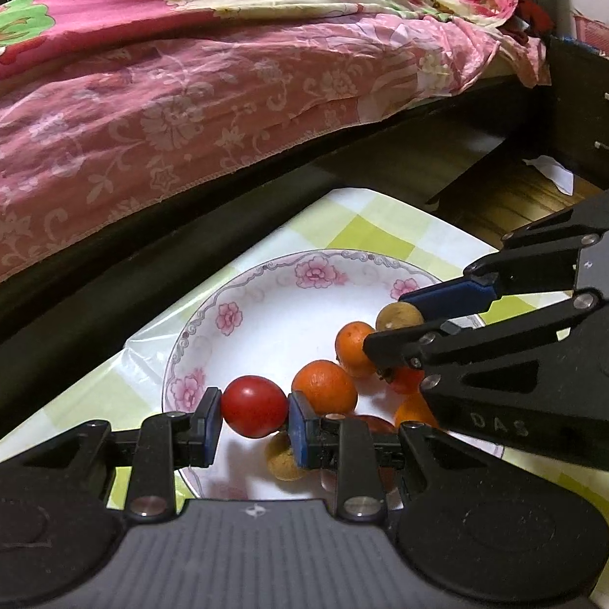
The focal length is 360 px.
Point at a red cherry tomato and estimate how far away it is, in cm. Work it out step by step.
Position in the image: (254, 406)
Edge pixels: (226, 388), (282, 425)
Size in the image = sqrt((282 - 226)^2 + (425 - 388)^2) = 67 px
True size: about 2.8 cm
Depth = focal length * true size / size in the image = 360 * 2.8 / 67 = 15.0 cm
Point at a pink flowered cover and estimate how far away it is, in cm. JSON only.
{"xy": [153, 120], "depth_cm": 19.7}
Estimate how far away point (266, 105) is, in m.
0.241
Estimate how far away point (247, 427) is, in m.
0.141
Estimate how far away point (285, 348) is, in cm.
21.5
